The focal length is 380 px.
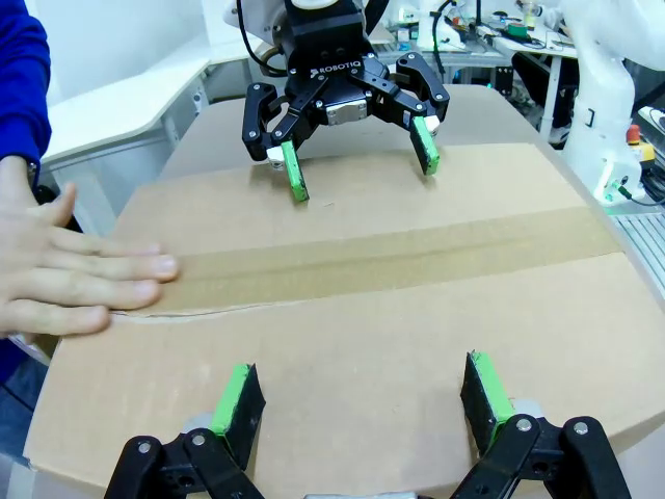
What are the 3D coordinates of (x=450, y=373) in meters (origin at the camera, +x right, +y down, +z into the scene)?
(0.048, 0.049, 0.145)

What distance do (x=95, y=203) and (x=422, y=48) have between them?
1.671 m

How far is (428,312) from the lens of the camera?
0.170 metres

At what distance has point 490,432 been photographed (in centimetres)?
10.0

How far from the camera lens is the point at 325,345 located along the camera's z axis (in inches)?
6.36

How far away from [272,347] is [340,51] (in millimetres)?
220

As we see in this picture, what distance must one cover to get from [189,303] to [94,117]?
90.5cm

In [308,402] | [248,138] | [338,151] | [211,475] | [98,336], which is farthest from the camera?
[338,151]

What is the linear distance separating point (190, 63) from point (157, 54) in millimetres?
1225

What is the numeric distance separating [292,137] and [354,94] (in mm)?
58

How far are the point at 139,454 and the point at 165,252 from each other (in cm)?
16.8

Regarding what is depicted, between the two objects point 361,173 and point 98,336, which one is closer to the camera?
point 98,336

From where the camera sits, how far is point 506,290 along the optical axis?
6.99 inches

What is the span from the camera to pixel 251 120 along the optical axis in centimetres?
25.7

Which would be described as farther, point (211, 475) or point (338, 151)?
point (338, 151)

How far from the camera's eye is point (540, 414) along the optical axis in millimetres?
95

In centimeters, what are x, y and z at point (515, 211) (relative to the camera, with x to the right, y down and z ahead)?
(12.1, -2.9, 23.0)

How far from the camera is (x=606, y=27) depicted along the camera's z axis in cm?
40.4

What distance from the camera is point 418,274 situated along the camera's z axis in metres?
0.198

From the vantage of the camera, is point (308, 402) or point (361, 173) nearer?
point (308, 402)

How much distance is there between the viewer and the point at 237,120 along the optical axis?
625 millimetres

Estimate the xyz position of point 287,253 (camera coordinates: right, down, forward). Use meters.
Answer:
(-0.027, -0.001, 0.221)

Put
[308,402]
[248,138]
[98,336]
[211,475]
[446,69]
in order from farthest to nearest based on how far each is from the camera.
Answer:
[446,69] → [248,138] → [98,336] → [308,402] → [211,475]
